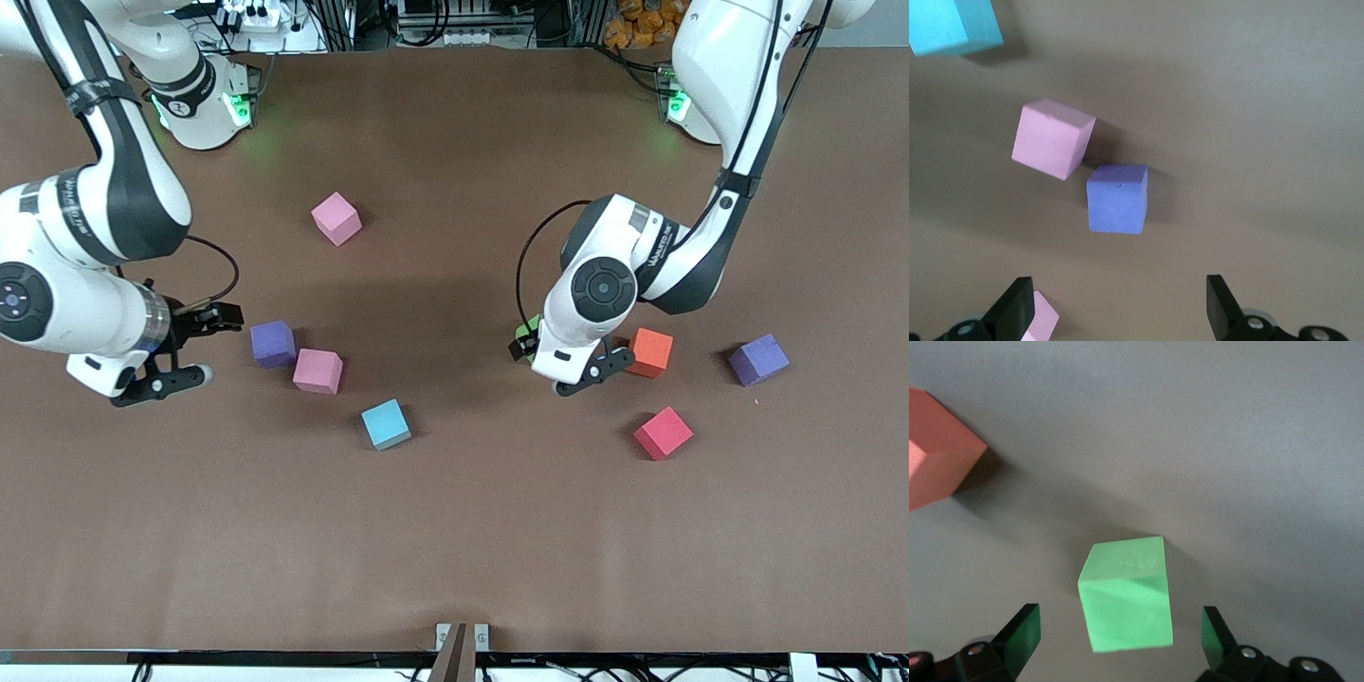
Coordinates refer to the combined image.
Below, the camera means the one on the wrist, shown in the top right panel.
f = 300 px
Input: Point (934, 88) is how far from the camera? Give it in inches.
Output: About 14.0 inches.
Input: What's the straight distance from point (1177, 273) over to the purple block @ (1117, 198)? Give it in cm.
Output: That's roughly 16.6 centimeters.
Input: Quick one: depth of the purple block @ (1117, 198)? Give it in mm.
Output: Approximately 305 millimeters.
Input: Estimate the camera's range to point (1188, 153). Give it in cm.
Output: 33.9 centimeters, roughly.
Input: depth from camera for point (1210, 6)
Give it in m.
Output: Close to 0.283 meters.
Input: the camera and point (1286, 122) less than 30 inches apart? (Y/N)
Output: Y
